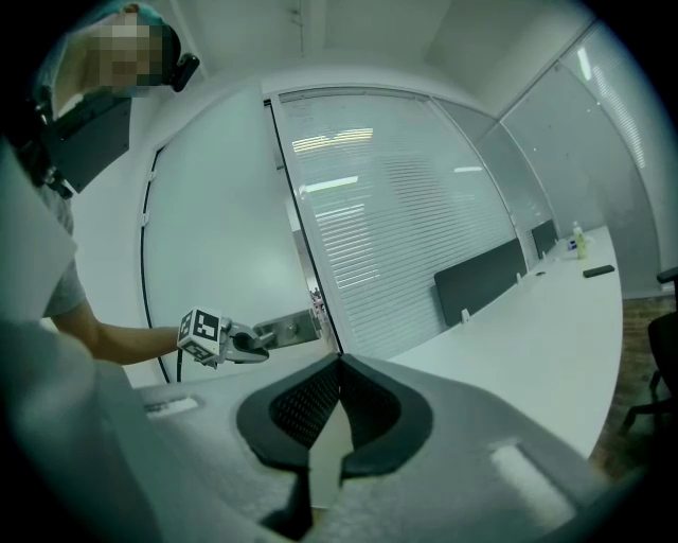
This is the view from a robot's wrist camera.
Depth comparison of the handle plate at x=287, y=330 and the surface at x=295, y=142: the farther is the surface at x=295, y=142.
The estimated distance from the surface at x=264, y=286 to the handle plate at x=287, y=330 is 26.4 cm.
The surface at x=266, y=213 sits 57.3 cm from the camera.
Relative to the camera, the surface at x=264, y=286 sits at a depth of 54.4 cm.
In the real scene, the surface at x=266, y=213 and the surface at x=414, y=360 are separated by 76.5 cm, point to point.
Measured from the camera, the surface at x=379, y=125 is 70.1 cm away.
